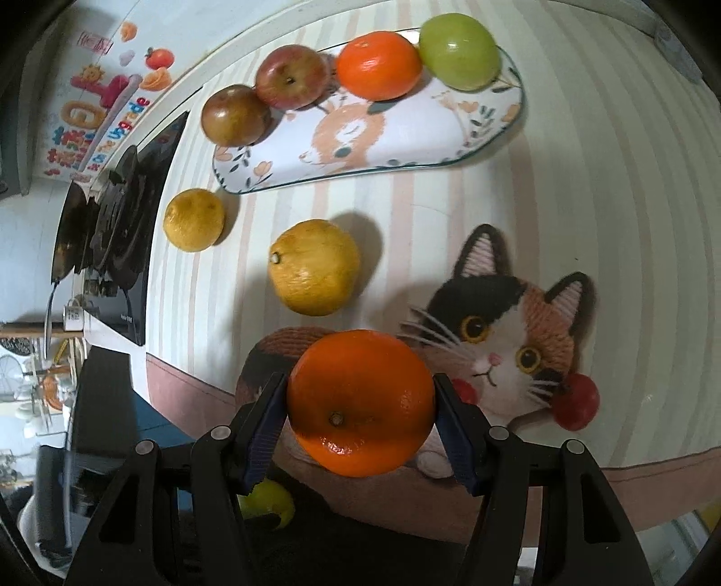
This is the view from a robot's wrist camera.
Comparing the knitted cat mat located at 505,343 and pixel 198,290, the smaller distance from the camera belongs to the knitted cat mat located at 505,343.
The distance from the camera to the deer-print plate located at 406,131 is 6.6 inches.
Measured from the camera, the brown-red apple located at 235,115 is 7.1 inches away.
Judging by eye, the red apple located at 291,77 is 6.3 inches from the camera.
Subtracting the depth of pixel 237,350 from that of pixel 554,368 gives -4.1 inches.
